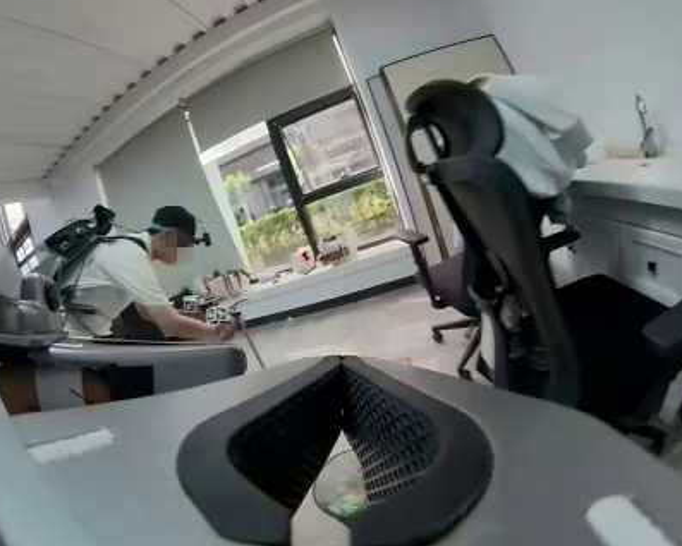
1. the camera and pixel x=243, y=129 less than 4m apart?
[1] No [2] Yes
2
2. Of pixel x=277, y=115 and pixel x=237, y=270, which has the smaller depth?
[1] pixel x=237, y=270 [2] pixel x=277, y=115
2
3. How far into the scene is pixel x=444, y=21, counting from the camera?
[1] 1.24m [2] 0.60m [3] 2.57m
1
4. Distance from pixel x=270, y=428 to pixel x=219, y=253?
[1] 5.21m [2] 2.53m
2
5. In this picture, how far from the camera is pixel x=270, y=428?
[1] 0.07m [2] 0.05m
1
